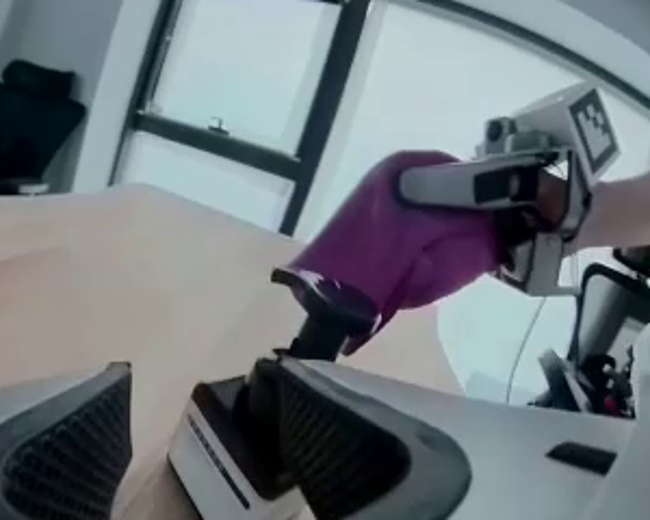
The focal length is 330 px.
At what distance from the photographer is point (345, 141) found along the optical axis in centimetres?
136.6

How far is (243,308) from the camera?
0.381 m

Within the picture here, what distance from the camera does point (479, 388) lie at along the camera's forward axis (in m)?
1.603

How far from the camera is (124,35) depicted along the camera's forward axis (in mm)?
973

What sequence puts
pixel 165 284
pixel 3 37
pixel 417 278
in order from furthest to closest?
pixel 3 37 > pixel 165 284 > pixel 417 278

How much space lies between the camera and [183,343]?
0.886 ft

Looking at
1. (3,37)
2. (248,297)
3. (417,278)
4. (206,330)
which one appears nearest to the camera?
(417,278)

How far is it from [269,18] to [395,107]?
26.16 inches

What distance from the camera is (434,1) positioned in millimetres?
1166

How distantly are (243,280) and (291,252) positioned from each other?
24.1 centimetres

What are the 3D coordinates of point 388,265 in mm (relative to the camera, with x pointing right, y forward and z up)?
(40, 216, -4)

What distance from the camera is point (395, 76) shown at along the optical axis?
128.8 cm

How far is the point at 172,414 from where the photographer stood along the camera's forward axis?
0.649 ft

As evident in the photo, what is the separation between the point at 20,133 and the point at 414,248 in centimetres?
139.7

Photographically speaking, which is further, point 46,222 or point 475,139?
point 475,139

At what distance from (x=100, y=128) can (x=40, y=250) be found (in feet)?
3.834

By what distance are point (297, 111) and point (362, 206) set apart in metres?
1.239

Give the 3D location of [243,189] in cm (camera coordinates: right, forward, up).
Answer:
(-34.2, 138.1, 30.5)

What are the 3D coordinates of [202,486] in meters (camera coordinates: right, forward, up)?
(-0.052, 0.146, -0.117)

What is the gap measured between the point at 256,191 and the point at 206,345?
3.853ft

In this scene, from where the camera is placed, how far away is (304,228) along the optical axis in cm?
144.2

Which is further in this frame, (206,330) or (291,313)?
(291,313)
